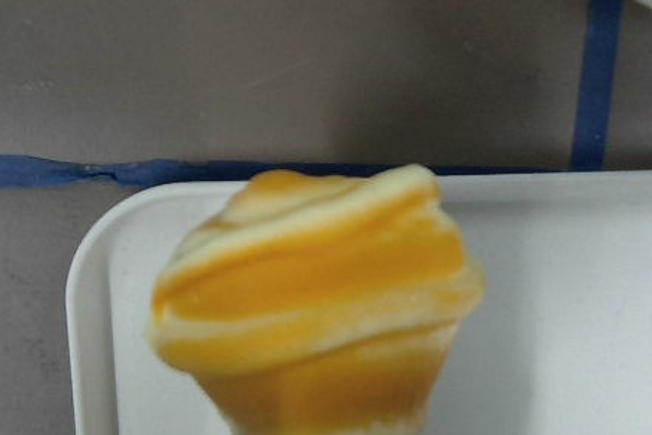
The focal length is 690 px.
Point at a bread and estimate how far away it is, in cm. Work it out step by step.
Location: (312, 306)
Edge pixels: (218, 409), (448, 217)
Size in pixels = sqrt((448 - 218)^2 + (409 - 217)^2) = 300 px
Physical size: about 5.6 cm
Distance = focal length * physical size / size in pixels = 690 * 5.6 / 300 = 12.9 cm
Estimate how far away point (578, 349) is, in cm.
21.4
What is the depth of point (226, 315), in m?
0.122
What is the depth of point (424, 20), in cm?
19.6
